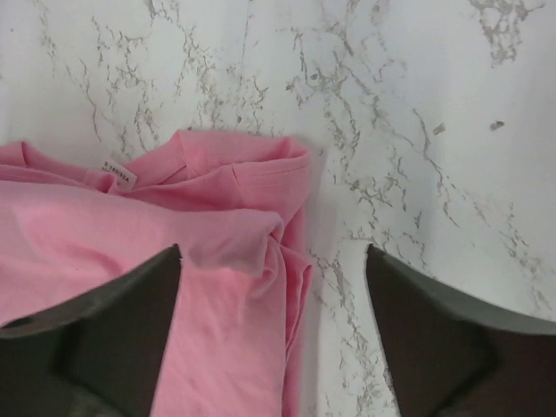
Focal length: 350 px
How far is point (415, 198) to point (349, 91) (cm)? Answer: about 7.5 centimeters
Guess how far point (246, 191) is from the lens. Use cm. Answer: about 20.0 centimeters
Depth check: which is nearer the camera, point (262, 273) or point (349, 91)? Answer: point (262, 273)
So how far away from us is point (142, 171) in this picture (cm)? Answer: about 23.8 centimeters
